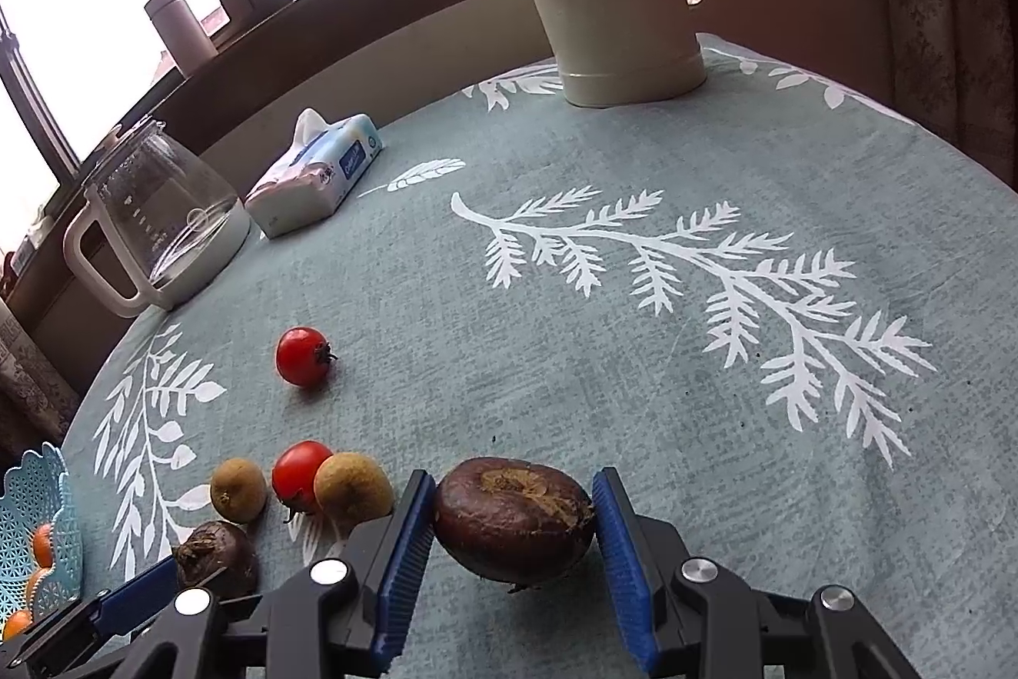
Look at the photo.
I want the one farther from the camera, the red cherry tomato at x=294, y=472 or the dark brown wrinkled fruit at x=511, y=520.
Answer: the red cherry tomato
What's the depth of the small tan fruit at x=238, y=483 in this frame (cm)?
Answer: 17.0 cm
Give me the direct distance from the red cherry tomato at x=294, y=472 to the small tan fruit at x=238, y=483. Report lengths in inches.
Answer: 1.4 in
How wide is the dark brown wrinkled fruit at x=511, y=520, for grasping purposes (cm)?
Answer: 3.7 cm
